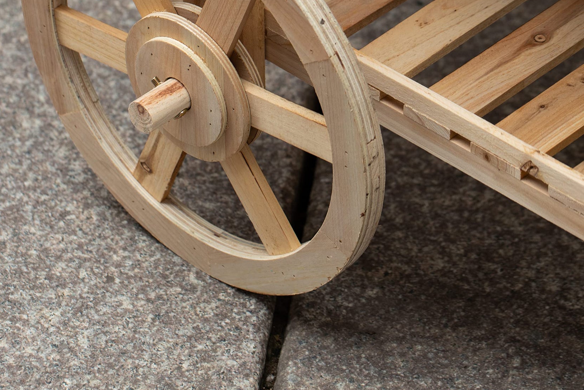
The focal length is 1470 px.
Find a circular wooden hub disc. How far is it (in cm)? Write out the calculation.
Pixel: (200, 79)
Edges: (146, 16), (236, 151)
Apparent size = sqrt((236 - 146)**2 + (151 - 16)**2) = 162 px
Actual size ~ 9.6 cm
Distance from the camera = focal length * actual size / apparent size = 1470 * 9.6 / 162 = 87.1 cm
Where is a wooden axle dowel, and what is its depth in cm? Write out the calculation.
Pixel: (159, 106)
Edges: (132, 122), (186, 89)
Apparent size = sqrt((186 - 132)**2 + (122 - 89)**2) = 63 px
Actual size ~ 3.8 cm
Distance from the camera = focal length * actual size / apparent size = 1470 * 3.8 / 63 = 88.7 cm
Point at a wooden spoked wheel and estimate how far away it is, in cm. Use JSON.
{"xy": [210, 82], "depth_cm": 86.3}
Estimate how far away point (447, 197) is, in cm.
106.4
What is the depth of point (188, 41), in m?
0.869
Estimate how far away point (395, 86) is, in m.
0.849
